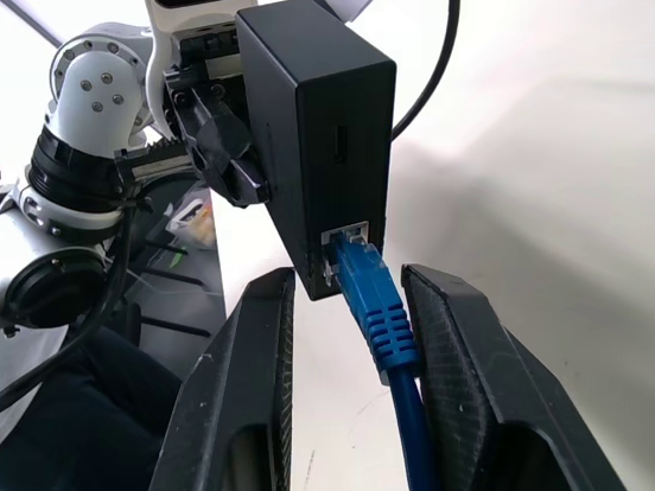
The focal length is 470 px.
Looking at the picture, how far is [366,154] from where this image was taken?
0.099m

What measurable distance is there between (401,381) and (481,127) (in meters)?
0.251

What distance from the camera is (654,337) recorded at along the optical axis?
167 mm

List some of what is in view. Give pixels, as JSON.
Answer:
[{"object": "thin bright-blue Ethernet cable", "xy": [376, 306]}]

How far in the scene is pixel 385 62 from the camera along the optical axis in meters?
0.087

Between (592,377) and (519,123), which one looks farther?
(519,123)

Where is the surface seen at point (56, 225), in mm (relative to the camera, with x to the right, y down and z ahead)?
(-159, -11, 264)

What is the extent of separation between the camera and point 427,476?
7.4 cm

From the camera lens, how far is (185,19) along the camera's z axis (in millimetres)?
169

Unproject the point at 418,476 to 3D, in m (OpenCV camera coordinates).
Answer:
(0.014, 0.036, 0.075)

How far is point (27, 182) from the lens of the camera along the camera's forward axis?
25.9 cm

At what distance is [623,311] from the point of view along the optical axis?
0.179 metres

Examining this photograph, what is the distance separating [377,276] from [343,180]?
22 mm

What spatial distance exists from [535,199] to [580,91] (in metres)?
0.073

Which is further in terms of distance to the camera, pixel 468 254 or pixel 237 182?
pixel 468 254

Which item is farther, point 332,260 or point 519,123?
point 519,123

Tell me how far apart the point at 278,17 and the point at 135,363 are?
2.954ft

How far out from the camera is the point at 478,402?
0.200 feet
